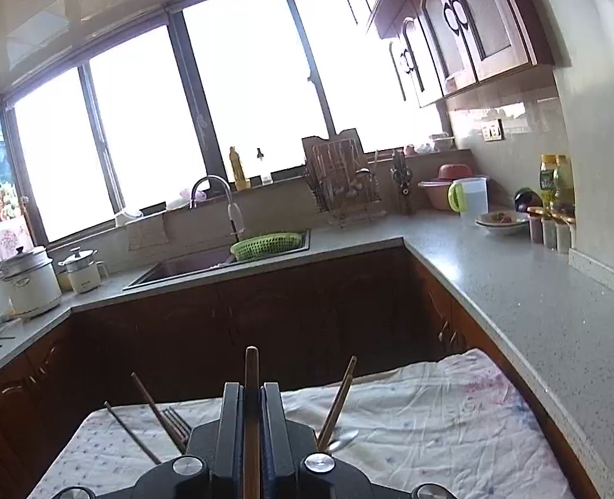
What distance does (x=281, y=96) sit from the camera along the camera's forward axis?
6.458 feet

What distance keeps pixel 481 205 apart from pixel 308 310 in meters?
0.811

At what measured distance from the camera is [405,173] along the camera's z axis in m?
1.761

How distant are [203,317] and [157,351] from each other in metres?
0.267

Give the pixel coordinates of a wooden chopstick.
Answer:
(251, 479)

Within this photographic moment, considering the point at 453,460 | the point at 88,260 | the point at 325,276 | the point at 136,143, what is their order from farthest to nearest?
the point at 136,143, the point at 88,260, the point at 325,276, the point at 453,460

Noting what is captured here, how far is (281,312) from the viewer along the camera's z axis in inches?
55.05

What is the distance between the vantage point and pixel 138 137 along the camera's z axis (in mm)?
1961

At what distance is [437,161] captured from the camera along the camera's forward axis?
1872 mm

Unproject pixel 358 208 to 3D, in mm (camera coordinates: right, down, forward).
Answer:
(252, -198, 1765)

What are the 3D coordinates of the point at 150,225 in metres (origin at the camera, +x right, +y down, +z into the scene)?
(-0.833, -0.143, 1.846)

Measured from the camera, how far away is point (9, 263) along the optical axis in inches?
48.78

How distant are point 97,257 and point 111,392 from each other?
83.8cm

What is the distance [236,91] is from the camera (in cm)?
194.3

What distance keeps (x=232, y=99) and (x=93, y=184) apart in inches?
39.54

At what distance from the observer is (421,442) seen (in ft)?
1.355

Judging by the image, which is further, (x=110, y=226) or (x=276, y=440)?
(x=110, y=226)

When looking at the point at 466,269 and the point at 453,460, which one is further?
the point at 466,269
